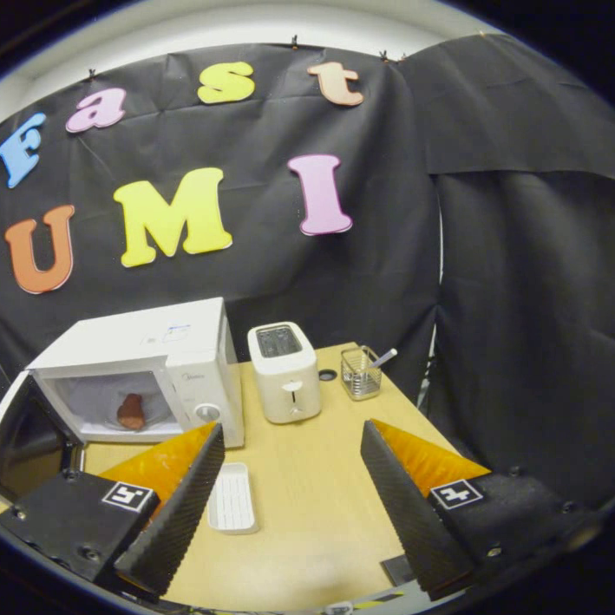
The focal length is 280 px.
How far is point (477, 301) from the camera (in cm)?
79.3
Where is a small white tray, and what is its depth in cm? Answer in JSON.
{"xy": [231, 496], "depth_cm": 36.2}
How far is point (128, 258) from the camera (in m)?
0.754
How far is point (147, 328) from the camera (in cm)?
50.8
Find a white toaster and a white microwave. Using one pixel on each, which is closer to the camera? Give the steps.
White toaster: pixel (287, 371), depth ≈ 49.9 cm
White microwave: pixel (174, 347), depth ≈ 42.0 cm
Compare the depths: 42.0 < 49.9
Closer to the camera: white microwave
